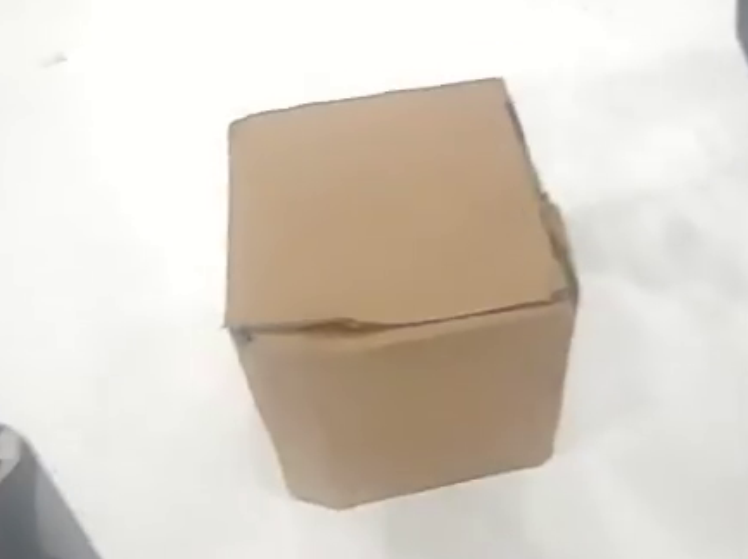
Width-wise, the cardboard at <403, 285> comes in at 8.1 centimetres.
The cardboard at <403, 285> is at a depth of 19.4 centimetres.
